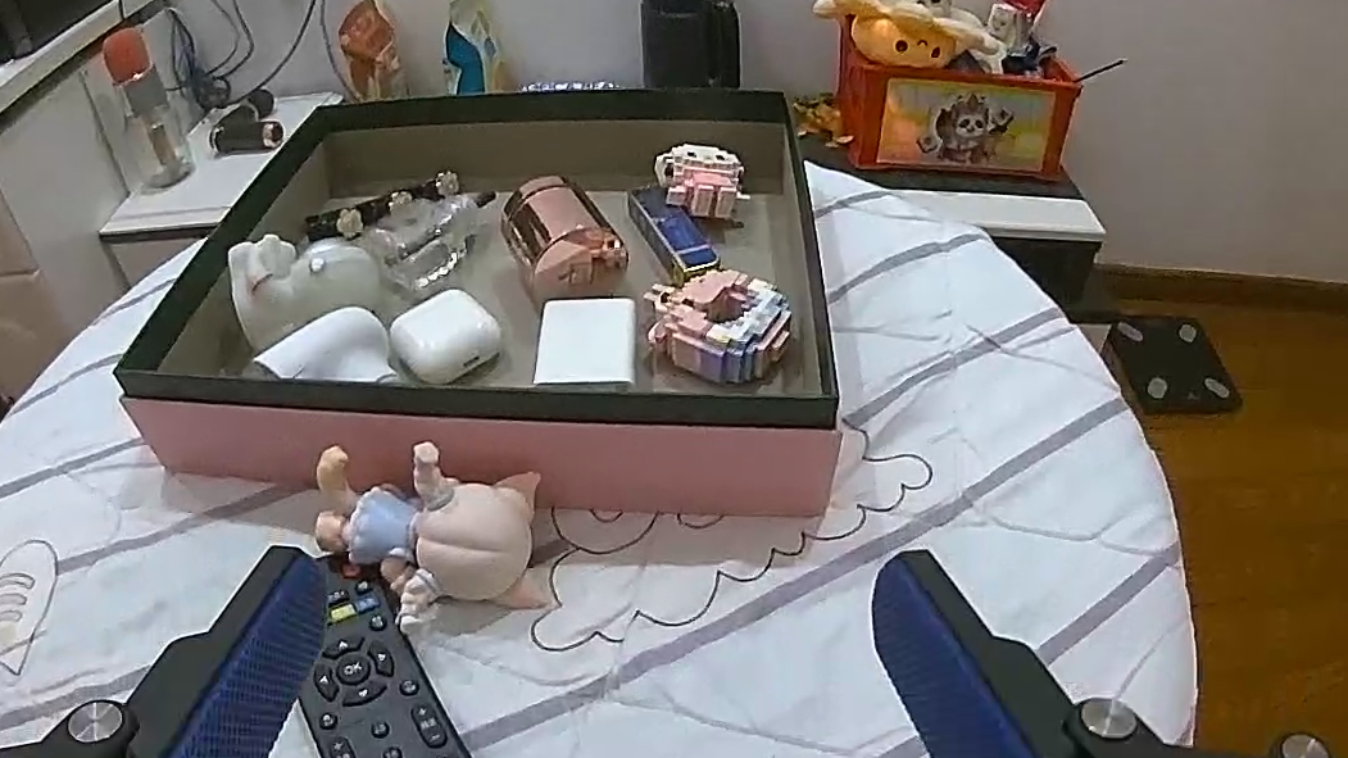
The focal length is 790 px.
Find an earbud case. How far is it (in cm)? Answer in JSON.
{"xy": [446, 339], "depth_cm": 33.0}
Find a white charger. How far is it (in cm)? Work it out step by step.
Pixel: (588, 343)
Edges: (538, 341), (636, 341)
Span in the image = 636 - 538 = 98 px
Actual span: about 4.0 cm
Depth = focal length * actual span / span in the image = 790 * 4.0 / 98 = 32.2 cm
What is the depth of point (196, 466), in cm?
30.7
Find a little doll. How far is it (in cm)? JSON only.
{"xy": [438, 531], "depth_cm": 25.1}
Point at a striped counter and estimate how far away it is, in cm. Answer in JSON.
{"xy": [739, 756], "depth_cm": 21.2}
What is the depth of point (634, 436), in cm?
25.9
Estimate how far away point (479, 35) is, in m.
1.108
